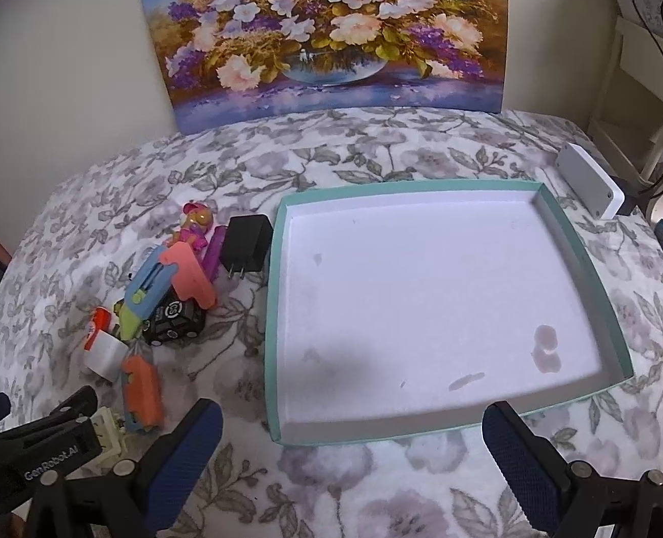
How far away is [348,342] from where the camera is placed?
0.241 metres

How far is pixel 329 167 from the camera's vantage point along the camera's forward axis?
1.253 feet

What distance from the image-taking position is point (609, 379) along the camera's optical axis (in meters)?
0.180

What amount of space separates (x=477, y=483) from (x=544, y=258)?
22.1 centimetres

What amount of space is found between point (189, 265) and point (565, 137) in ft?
1.964

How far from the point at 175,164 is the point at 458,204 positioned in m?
0.447

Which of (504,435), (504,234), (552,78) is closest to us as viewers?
(504,435)

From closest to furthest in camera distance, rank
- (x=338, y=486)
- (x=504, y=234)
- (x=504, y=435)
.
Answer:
(x=504, y=435)
(x=338, y=486)
(x=504, y=234)

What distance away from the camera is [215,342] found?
10.28 inches

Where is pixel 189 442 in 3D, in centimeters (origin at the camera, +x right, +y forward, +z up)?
(-4.4, 7.7, -5.1)

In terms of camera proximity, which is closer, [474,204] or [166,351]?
[166,351]

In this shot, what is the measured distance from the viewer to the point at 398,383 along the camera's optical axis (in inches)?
8.53

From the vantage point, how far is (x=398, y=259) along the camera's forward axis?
0.281 meters

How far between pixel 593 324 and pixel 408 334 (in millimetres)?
183

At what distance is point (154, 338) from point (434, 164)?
1.218ft

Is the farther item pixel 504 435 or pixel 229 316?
pixel 229 316

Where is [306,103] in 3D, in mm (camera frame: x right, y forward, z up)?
(-46, 487, 287)

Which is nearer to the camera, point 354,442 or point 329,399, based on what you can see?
point 354,442

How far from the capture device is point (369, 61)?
0.422m

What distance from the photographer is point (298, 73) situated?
0.448 m

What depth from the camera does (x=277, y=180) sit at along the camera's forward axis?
0.383 m

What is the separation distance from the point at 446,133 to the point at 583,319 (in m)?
0.318

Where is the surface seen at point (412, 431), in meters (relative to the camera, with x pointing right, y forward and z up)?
(0.057, 0.194, -0.114)
